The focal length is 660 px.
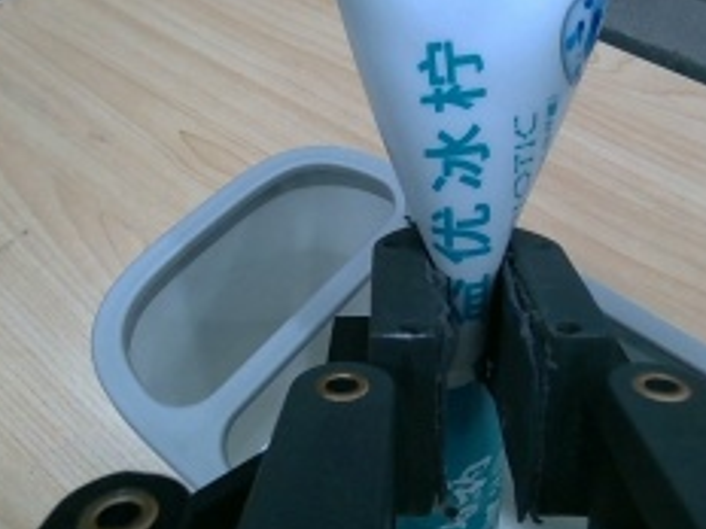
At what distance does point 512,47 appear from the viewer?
71mm

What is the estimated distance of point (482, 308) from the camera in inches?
3.70

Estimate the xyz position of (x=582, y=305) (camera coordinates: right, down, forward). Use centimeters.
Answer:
(2.9, 0.5, 8.0)

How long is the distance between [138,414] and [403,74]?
3.15 inches

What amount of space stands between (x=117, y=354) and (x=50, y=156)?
0.718ft

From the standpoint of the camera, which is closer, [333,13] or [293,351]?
[293,351]

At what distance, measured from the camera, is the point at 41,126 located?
1.069 ft

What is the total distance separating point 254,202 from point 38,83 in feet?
0.803

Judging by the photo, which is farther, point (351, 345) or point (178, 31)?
point (178, 31)

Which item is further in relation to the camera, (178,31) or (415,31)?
(178,31)

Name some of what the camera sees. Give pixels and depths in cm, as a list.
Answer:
- grey-rimmed white holder [217, 202]: 14.9 cm

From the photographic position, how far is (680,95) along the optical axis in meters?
0.321

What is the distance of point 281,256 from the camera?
170 mm

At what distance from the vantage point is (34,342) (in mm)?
259

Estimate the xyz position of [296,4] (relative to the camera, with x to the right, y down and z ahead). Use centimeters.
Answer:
(-3.1, -14.7, 37.1)

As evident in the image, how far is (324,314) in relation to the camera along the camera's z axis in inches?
5.22

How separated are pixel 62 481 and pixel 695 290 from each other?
244mm

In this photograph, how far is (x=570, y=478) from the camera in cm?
7.8
